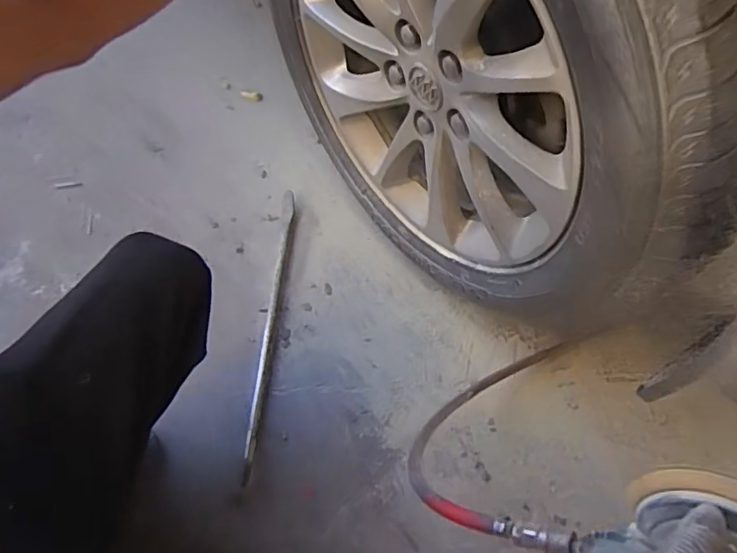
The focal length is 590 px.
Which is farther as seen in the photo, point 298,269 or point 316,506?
point 298,269

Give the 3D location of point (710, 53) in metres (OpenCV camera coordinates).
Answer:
(0.231, -0.151, 0.397)

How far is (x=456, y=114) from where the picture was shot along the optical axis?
2.202 feet

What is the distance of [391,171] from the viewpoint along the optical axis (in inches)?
33.82

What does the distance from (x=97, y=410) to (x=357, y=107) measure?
0.502 metres

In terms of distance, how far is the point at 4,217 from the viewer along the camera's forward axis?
961 mm

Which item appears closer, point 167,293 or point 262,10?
point 167,293

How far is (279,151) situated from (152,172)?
8.64 inches

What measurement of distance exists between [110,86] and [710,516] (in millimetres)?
1069

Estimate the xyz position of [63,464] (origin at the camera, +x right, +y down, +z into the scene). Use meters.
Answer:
(-0.280, 0.173, 0.541)

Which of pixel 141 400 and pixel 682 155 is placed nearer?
pixel 682 155

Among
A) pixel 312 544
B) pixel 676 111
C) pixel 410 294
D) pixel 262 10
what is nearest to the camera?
pixel 676 111

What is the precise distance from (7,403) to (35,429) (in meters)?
0.035

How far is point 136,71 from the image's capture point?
106.3 cm

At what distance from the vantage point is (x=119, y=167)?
1013 mm

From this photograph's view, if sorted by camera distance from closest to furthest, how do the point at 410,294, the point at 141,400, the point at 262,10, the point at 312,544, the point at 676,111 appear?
the point at 676,111, the point at 141,400, the point at 312,544, the point at 410,294, the point at 262,10

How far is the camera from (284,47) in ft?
2.748

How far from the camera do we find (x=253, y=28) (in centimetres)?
114.8

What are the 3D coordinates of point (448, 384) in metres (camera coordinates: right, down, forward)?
(0.117, 0.158, 0.864)

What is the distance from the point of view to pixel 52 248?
94.2 cm

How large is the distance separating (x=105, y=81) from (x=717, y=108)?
97.6cm

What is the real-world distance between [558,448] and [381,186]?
452 millimetres

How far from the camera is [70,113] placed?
3.383ft
